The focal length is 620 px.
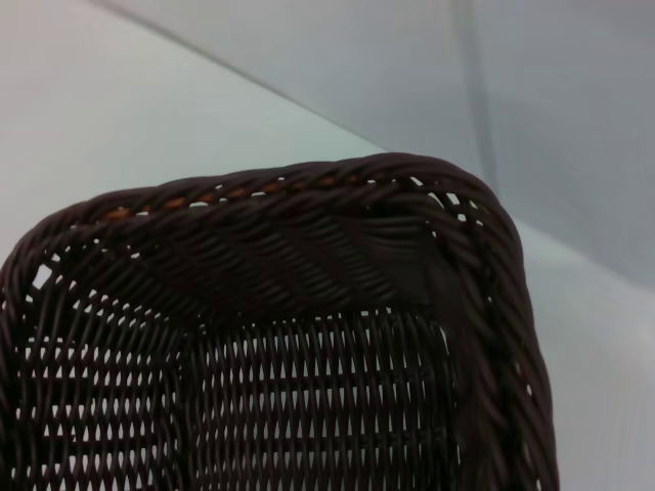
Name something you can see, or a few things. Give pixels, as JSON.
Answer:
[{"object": "basket", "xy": [307, 256]}]

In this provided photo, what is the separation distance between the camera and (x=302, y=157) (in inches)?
18.19

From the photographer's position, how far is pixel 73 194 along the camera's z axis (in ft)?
1.66

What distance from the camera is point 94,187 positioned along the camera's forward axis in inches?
19.73
